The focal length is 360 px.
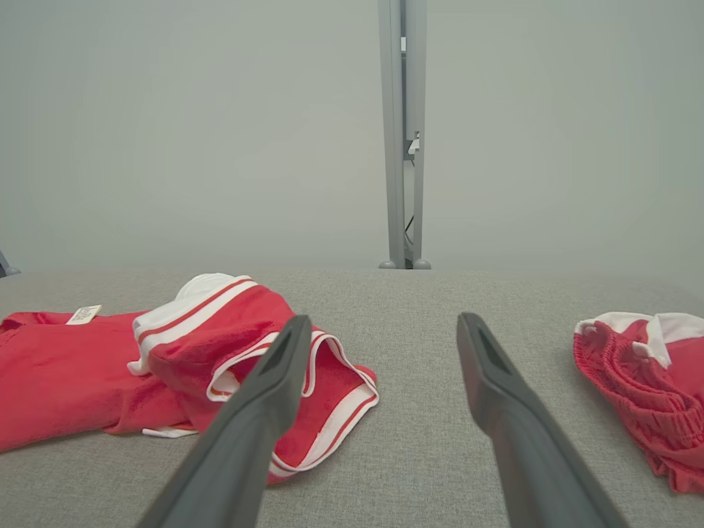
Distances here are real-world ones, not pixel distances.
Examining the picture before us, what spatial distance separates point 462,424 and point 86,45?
879mm

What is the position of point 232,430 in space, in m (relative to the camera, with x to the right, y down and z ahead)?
(-0.022, 0.031, 0.067)

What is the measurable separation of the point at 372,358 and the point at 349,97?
52.2 centimetres

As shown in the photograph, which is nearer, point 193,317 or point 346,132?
point 193,317

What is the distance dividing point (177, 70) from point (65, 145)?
1.017 ft

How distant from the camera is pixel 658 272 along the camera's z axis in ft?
2.318

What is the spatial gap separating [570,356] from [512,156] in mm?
470

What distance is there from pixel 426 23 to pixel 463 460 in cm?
64.7

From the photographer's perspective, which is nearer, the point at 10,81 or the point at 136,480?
the point at 136,480

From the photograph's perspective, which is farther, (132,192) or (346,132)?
(132,192)

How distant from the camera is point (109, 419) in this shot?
265mm

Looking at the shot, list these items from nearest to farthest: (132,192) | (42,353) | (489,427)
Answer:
1. (489,427)
2. (42,353)
3. (132,192)

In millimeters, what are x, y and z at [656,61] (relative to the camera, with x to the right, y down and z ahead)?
(491, -330, 558)

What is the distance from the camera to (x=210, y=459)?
60 millimetres

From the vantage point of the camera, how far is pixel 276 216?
0.797 meters

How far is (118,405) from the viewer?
264 millimetres

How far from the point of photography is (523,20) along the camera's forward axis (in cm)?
57.7

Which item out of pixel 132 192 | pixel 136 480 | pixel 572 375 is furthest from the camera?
pixel 132 192

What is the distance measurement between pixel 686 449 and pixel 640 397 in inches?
1.43

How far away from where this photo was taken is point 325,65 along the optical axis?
0.657m

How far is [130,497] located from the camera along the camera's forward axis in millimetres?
228

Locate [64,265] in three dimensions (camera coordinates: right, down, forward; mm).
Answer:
(-708, 4, 932)

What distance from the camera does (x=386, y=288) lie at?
1.455ft
